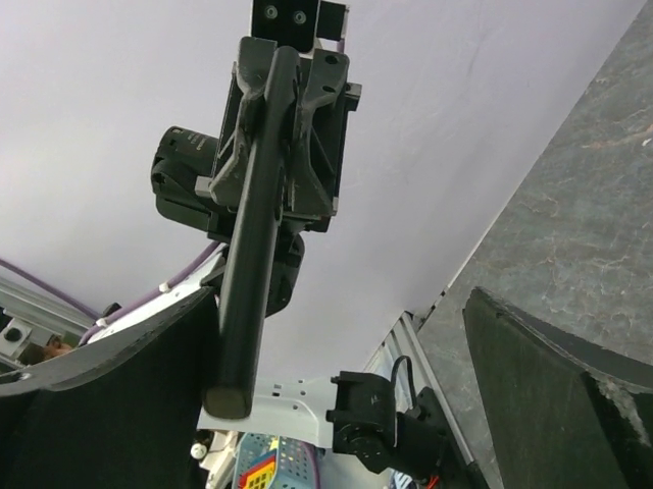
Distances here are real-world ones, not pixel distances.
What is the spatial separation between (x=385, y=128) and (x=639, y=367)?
65.8 centimetres

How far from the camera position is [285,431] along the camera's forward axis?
0.474 metres

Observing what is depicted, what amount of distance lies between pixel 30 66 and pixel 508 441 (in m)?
0.790

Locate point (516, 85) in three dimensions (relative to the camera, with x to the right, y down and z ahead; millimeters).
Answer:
(304, -255, 689)

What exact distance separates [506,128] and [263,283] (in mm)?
690

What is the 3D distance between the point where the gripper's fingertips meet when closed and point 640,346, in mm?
336

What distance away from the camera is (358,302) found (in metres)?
0.794

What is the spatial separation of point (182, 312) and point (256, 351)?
2.3 cm

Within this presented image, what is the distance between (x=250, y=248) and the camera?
0.434ft

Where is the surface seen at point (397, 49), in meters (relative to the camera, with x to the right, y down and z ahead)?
(0.109, -0.298, 0.667)

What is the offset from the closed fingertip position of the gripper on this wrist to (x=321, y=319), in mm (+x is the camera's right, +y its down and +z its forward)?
(-12, 119, 652)

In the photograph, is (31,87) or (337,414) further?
(31,87)

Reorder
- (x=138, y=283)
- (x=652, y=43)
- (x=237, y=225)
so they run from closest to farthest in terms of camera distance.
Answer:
(x=237, y=225) → (x=652, y=43) → (x=138, y=283)

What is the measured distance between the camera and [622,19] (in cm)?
66.0

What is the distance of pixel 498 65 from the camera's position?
26.73 inches

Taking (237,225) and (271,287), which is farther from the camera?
(271,287)

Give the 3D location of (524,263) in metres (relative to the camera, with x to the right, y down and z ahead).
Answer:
(0.254, 0.024, 0.551)

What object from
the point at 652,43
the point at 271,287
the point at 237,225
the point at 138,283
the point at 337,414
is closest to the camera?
the point at 237,225

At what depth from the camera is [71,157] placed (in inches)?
27.51

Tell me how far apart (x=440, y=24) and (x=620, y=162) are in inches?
13.34

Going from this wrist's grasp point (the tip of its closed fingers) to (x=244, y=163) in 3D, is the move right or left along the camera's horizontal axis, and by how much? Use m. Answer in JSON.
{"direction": "left", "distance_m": 0.040}

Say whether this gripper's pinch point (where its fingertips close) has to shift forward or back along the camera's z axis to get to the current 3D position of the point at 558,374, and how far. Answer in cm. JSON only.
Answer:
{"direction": "back", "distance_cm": 6.8}

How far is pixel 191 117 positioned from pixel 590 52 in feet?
2.082

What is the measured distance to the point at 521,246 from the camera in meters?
0.575

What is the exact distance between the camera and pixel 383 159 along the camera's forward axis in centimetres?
71.7

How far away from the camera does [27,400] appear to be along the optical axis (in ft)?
0.202

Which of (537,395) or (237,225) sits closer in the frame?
(537,395)
